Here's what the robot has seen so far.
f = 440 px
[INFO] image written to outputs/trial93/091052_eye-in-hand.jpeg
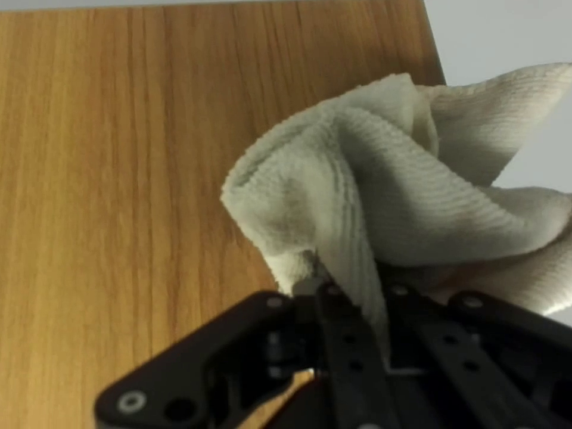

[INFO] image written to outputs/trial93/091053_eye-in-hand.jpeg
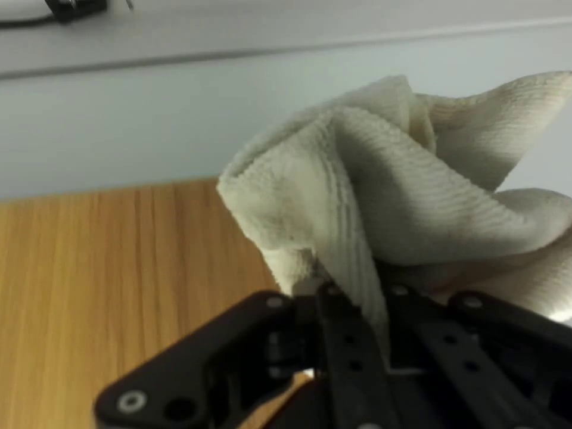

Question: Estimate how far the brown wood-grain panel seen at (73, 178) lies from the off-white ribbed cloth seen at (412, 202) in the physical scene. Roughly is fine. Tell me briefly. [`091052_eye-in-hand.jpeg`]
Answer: Estimated: 5 in.

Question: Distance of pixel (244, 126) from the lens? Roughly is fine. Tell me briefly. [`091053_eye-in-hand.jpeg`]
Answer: I'd say 26 in.

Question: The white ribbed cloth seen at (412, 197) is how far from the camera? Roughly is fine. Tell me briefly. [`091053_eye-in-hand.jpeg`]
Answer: Close to 5 in.

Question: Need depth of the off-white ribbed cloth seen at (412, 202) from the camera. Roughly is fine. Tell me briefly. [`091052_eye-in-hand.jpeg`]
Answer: It's roughly 5 in from the lens.

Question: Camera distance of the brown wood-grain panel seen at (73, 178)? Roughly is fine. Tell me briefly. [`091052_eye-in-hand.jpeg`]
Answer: 7 in from the camera.

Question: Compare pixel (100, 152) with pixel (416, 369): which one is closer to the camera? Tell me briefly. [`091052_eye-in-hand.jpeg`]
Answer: Closer: pixel (416, 369)

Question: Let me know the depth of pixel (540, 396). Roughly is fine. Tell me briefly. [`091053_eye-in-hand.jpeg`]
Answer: Maybe 4 in.

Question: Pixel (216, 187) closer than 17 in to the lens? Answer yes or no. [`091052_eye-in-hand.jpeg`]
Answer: yes

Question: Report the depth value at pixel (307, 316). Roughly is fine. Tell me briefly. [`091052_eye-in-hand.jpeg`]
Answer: Somewhere near 5 in.

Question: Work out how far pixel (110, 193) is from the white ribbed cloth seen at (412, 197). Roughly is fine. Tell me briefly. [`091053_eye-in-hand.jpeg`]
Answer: Estimated: 5 in.

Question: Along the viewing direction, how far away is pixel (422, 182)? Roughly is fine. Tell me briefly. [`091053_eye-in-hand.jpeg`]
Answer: 5 in, roughly.

